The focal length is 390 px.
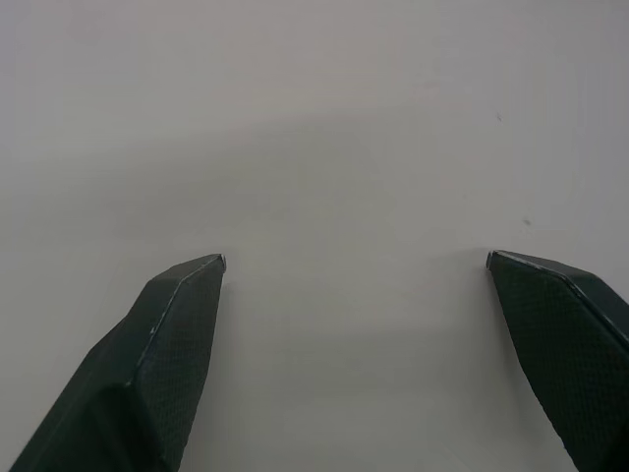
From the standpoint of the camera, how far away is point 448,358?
3.70 inches

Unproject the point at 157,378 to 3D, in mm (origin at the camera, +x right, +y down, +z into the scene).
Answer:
(-25, 22, 61)

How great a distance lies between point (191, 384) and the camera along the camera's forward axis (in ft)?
0.242

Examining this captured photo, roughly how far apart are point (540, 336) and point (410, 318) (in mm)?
30

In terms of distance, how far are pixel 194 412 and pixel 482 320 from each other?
0.231 ft

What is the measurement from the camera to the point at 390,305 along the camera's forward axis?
100 mm

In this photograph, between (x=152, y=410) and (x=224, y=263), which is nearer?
(x=152, y=410)

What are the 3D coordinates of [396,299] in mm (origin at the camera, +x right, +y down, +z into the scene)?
(21, 16, 100)

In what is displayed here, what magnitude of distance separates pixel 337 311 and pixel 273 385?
24 millimetres

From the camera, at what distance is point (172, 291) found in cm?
7.0

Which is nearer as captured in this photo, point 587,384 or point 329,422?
point 587,384

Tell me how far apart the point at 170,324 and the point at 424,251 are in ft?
0.220

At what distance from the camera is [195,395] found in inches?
3.03

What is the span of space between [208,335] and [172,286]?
0.020 meters

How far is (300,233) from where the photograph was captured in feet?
0.358

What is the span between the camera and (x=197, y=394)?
0.079m

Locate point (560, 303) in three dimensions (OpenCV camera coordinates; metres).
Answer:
(0.045, 0.012, 0.071)

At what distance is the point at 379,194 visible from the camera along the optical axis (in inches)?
4.38

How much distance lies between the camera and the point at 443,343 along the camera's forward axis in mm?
95

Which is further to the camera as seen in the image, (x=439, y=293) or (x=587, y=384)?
(x=439, y=293)

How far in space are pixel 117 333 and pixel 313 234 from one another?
5.9 cm
